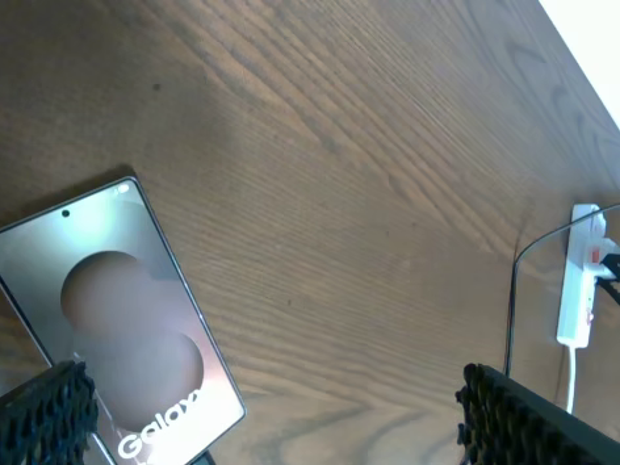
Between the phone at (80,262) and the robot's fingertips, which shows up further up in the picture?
the phone at (80,262)

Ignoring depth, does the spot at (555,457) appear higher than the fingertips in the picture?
no

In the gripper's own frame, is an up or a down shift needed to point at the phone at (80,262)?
down

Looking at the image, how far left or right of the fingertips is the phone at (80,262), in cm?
10.0 to the left

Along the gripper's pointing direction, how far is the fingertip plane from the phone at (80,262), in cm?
11.0

